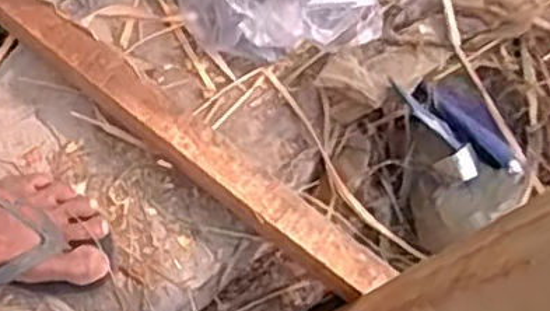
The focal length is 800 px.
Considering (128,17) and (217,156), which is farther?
(128,17)

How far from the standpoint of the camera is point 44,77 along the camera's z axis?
0.80 meters

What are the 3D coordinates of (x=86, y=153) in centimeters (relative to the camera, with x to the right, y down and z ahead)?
(-18.9, -0.2, 79.0)

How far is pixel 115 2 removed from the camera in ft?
2.71

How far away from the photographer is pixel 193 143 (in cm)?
74.6

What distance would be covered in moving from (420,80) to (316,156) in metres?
0.13

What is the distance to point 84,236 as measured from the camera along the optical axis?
29.10 inches

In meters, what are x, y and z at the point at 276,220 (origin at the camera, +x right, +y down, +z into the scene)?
(0.000, 0.059, 0.743)

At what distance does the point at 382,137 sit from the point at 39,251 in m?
0.38

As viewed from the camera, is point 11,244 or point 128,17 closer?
point 11,244

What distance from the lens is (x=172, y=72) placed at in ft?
2.70

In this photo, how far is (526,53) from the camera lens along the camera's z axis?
0.83 meters

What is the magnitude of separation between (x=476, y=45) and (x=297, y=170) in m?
0.22

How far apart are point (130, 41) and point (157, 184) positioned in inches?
6.04

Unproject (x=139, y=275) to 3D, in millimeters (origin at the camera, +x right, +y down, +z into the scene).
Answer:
(-129, 114, 760)

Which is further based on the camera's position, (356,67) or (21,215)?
(356,67)

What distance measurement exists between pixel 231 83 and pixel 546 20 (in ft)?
1.04

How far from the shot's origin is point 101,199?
0.78 m

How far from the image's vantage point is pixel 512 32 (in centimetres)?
83.2

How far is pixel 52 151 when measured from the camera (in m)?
0.79
